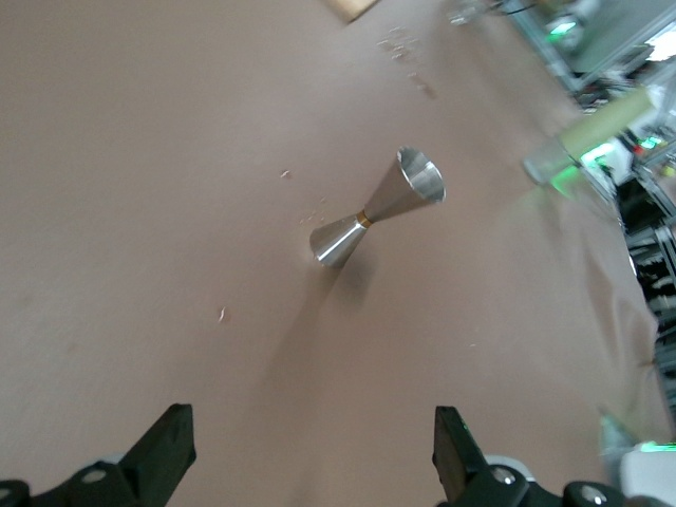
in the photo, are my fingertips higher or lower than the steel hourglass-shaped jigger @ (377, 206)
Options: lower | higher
lower
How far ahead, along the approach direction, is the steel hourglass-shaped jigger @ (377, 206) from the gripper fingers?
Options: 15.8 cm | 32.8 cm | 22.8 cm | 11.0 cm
15.8 cm
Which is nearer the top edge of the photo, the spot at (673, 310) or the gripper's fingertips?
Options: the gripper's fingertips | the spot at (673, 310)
the spot at (673, 310)
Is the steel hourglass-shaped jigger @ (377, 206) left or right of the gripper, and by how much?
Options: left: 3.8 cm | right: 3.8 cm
right: 3.8 cm
